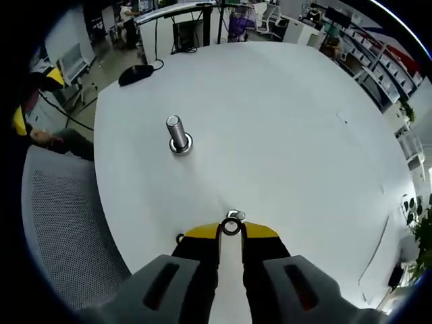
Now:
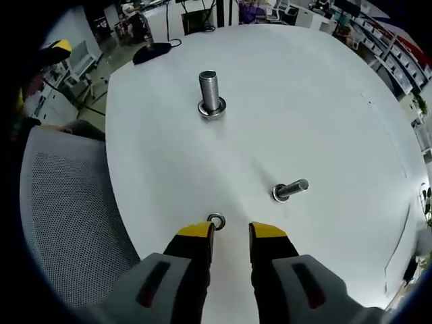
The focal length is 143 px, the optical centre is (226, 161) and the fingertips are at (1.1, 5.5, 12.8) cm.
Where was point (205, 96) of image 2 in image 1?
[174, 137]
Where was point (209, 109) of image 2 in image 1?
[178, 146]
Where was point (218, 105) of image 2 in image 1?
[186, 143]
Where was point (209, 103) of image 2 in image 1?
[178, 142]
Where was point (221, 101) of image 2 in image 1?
[189, 138]
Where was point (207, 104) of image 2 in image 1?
[176, 142]
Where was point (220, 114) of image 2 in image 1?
[188, 150]
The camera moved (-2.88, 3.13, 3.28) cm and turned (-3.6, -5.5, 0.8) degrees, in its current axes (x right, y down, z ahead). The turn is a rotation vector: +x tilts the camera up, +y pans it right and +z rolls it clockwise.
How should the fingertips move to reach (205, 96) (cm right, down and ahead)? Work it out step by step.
Same point in image 1: (174, 137)
Lens distortion: too large to triangulate
Estimated depth ≈ 15.0 cm
Right of the camera ≈ -2.4 cm
Down from the camera ≈ -7.3 cm
From the fingertips = (right, down, depth) - fingertips = (-2.4, -7.3, 15.0) - (1.1, 5.5, 12.8) = (-3.5, -12.8, 2.2) cm
Between the fingers? no
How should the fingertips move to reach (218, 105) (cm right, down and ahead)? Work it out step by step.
Same point in image 1: (186, 143)
Lens distortion: too large to triangulate
Estimated depth ≈ 16.9 cm
Right of the camera ≈ -1.0 cm
Down from the camera ≈ -6.9 cm
From the fingertips = (right, down, depth) - fingertips = (-1.0, -6.9, 16.9) - (1.1, 5.5, 12.8) = (-2.1, -12.4, 4.1) cm
Between the fingers? no
